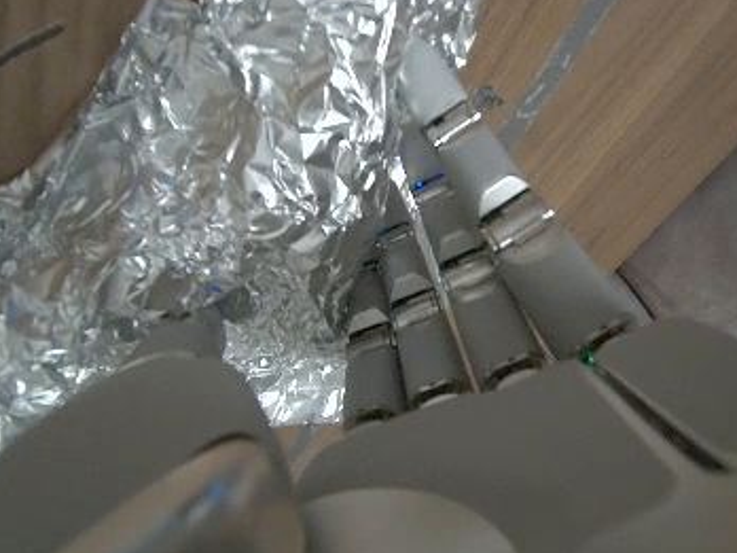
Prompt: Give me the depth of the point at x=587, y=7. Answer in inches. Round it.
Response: ~6 in

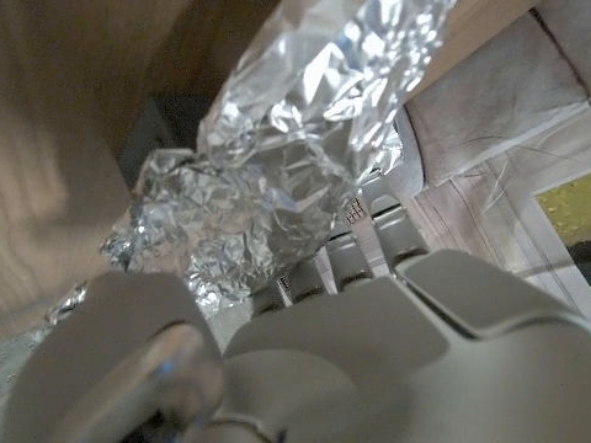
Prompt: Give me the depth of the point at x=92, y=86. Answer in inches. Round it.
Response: ~4 in

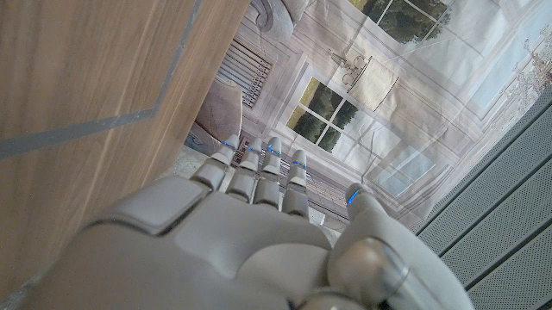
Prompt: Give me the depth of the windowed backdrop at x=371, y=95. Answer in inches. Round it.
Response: ~24 in

